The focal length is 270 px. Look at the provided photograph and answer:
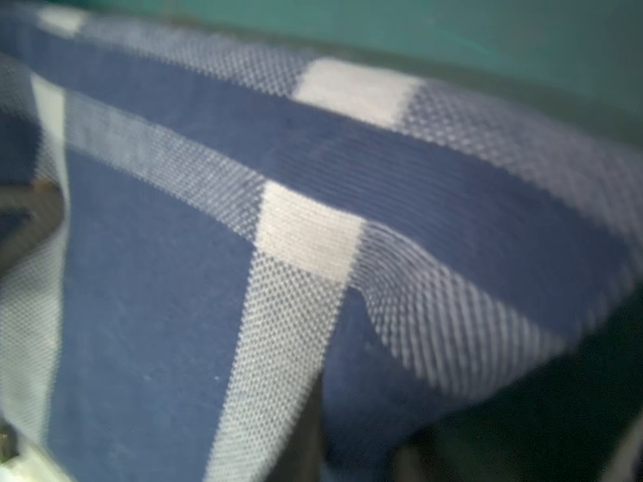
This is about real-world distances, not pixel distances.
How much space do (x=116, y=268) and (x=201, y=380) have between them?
0.057m

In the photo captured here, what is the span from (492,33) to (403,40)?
0.076ft

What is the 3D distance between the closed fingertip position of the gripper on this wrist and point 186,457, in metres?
0.080

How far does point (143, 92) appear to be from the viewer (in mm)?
99

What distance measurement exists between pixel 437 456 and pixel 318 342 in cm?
4.5

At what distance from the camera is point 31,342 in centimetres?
14.5

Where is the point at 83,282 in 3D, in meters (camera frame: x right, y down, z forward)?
(-0.106, 0.018, 0.131)

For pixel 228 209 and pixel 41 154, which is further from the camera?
pixel 41 154

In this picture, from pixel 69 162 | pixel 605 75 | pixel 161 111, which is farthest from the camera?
pixel 69 162

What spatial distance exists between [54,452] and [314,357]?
6.53 inches

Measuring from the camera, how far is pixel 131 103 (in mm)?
102

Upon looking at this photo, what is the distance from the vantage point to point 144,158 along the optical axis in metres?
0.103

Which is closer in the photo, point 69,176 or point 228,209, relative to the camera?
point 228,209

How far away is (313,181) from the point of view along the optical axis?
0.077 meters

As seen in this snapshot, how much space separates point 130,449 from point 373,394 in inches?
4.96

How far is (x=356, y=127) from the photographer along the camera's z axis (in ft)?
0.231

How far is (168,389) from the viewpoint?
11.5 cm

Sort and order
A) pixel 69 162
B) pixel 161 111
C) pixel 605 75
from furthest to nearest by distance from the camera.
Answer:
pixel 69 162, pixel 161 111, pixel 605 75

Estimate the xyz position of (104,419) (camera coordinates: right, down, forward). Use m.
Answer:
(-0.100, 0.078, 0.136)

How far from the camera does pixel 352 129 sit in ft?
0.232

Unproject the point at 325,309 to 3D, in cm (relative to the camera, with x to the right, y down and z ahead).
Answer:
(0.2, 2.1, 8.8)

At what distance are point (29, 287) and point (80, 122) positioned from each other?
0.255ft

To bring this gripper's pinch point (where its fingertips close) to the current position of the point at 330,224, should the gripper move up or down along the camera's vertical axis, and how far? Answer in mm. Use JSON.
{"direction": "up", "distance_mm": 55}

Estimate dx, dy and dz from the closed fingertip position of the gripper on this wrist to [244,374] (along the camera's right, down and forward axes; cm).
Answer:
(-4.2, -0.4, 0.9)

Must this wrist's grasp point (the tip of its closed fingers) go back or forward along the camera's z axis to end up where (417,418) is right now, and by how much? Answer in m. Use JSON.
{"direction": "back", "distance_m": 0.026}

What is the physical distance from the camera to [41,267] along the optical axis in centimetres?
13.5
